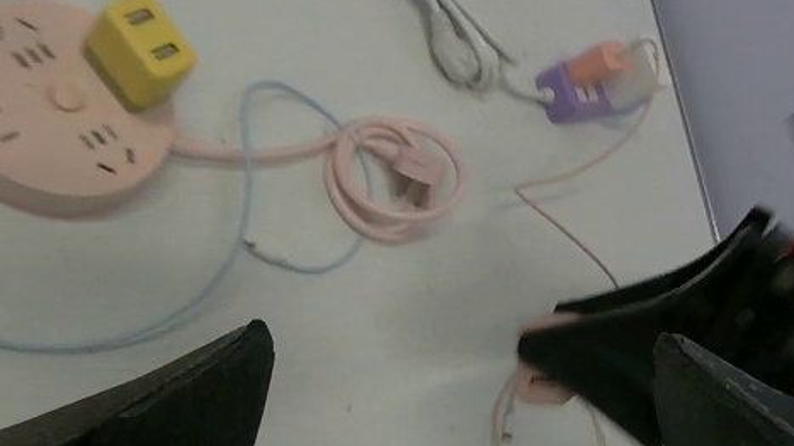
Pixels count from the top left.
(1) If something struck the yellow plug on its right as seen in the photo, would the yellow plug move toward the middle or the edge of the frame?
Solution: the edge
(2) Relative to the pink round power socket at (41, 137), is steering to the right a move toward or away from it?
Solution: away from
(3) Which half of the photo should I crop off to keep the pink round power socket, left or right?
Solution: right
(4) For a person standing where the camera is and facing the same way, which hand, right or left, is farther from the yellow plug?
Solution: right
